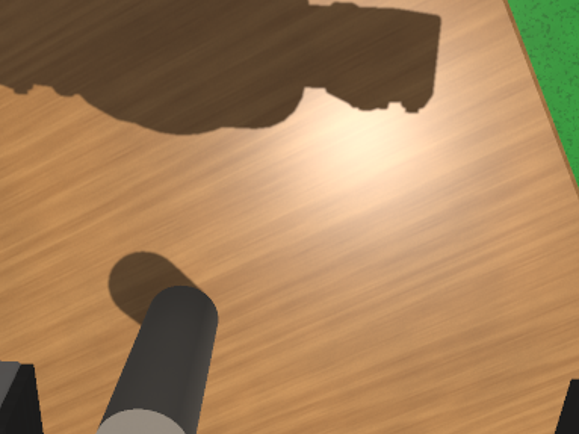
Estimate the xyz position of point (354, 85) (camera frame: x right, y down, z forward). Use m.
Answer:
(0.024, -0.049, 0.256)

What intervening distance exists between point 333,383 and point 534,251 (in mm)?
99

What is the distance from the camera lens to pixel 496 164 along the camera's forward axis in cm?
26.6

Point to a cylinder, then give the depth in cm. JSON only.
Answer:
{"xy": [159, 393], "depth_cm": 20.8}

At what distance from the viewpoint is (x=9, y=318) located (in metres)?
0.287

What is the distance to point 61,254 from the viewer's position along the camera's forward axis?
0.277 meters

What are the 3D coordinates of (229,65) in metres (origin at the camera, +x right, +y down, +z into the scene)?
(-0.023, -0.056, 0.253)

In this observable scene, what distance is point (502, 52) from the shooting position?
0.829 ft

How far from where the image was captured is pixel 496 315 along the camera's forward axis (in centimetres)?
28.7

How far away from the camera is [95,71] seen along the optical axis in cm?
25.3

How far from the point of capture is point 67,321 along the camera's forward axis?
0.287m

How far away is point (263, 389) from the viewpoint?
0.978ft
